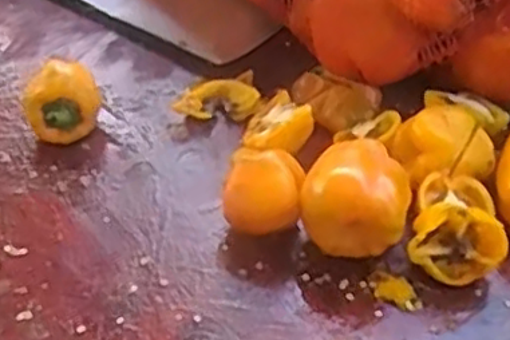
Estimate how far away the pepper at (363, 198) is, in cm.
52.3
